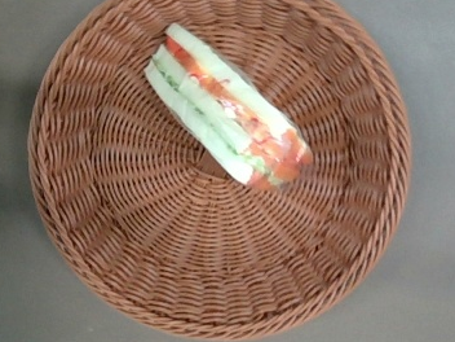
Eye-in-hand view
Q1. Locate the sandwich and estimate the distance from the camera (inches).
A1. (226, 122), 12.5 inches

Q2. Give the depth of the reddish-brown basket at (116, 248) relative to the camera. In inches, please. Leave out the unit.
A2. 17.2

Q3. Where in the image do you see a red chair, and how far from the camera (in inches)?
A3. can't see any red chair

